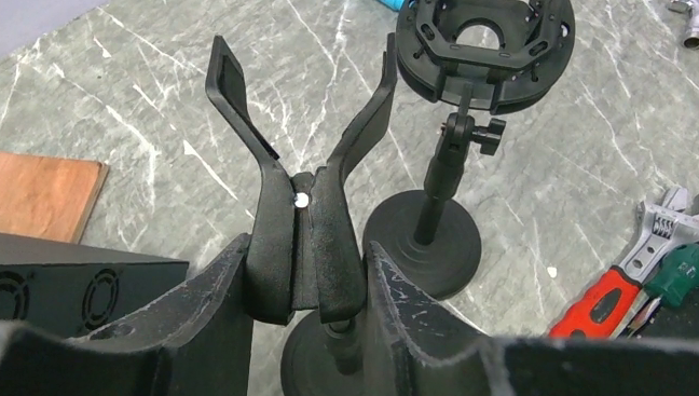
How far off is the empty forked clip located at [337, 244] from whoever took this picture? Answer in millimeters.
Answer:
around 117 mm
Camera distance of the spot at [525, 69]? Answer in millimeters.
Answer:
around 271 mm
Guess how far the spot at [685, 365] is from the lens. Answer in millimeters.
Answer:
around 34 mm
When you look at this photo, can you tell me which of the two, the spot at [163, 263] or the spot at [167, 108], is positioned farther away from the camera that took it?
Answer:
the spot at [167, 108]
